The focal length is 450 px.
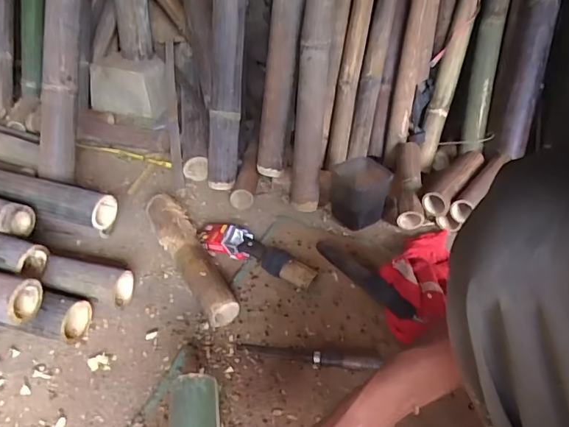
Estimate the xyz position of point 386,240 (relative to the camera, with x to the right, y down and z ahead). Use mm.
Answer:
(220, 58, 964)

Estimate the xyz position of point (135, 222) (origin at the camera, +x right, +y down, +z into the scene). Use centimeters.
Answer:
(-32.9, 2.0, 99.1)

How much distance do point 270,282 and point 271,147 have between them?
34.3cm

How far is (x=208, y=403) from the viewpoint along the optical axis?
1.737ft

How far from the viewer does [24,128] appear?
49.84 inches

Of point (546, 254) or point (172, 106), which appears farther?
point (172, 106)

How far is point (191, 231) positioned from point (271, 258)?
16.8 cm

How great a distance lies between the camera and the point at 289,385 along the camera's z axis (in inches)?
26.61

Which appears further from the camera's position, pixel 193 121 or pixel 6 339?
pixel 193 121

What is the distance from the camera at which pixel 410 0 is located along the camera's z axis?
112.6 cm

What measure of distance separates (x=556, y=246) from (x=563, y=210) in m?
0.02

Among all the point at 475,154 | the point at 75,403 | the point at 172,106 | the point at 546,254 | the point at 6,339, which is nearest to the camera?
the point at 546,254

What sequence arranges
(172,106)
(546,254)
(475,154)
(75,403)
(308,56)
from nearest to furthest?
(546,254)
(75,403)
(308,56)
(475,154)
(172,106)

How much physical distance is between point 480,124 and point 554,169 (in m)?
1.03

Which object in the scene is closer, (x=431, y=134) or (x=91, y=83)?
(x=431, y=134)

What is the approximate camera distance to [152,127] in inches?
51.33

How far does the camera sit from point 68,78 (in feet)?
3.02

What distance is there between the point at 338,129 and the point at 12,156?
0.81 m

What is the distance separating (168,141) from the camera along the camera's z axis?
47.56 inches

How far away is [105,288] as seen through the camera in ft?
2.48

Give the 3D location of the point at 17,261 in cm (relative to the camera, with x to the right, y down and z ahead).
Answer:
(-41.0, 7.4, 69.3)

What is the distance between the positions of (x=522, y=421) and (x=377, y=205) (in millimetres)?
691

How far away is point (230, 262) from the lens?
0.90 m
